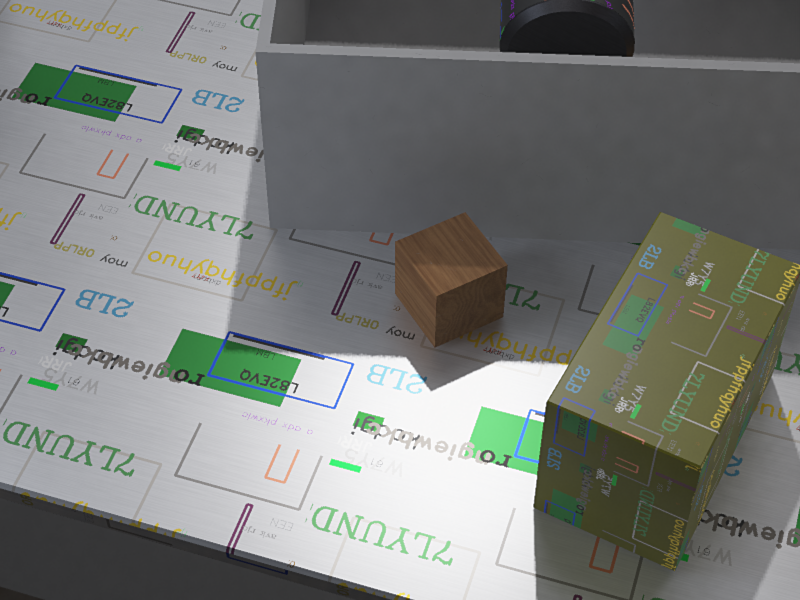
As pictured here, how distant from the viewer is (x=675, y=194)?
2.683 ft

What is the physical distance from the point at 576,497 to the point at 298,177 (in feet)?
0.716

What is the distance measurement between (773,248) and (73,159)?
36.8 cm

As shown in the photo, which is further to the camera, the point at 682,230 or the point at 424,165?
the point at 424,165

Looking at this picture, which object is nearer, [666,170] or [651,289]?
[651,289]

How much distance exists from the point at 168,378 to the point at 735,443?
0.266m

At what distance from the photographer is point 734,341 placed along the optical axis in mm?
703

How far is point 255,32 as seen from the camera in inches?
37.30

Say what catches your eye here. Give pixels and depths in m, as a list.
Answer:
- block [450,279]: 0.779 m

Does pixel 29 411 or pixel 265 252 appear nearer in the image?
pixel 29 411

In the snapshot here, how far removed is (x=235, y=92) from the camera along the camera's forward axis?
0.916m

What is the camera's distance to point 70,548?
357 mm

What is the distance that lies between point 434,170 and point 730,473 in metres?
0.203

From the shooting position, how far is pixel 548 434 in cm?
69.8

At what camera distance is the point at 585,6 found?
789 millimetres

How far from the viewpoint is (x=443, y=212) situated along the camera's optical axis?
83.6 centimetres

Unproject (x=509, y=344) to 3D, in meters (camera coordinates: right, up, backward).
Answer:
(0.053, -0.022, -0.804)

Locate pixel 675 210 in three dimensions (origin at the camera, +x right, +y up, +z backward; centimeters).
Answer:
(13.7, 4.5, -82.7)
